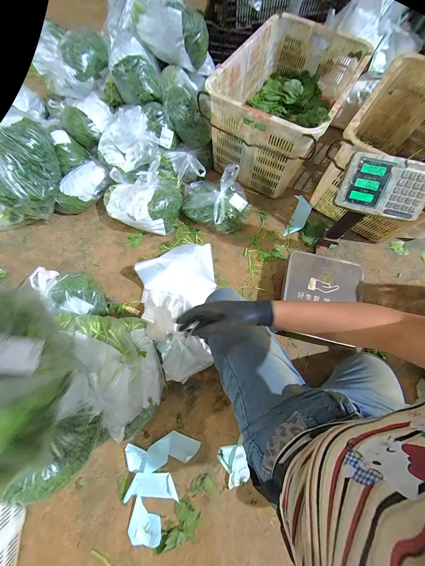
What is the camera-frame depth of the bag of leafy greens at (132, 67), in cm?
81.8
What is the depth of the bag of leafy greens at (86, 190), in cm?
95.2
